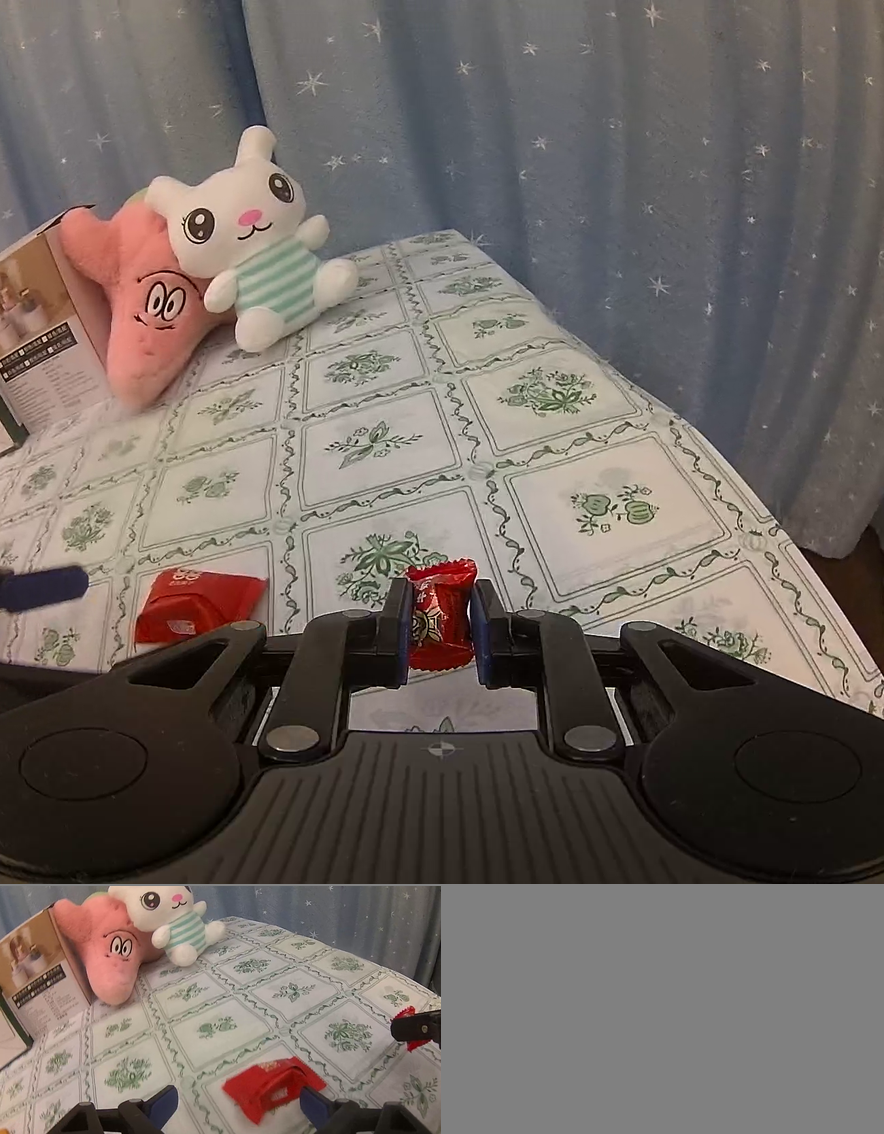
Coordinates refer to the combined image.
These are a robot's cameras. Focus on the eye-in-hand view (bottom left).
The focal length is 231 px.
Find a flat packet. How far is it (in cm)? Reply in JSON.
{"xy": [272, 1089], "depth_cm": 15.7}
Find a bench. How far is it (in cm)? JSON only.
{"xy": [214, 1029], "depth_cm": 23.4}
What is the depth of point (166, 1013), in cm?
26.7
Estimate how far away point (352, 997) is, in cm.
24.7
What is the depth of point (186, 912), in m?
0.317
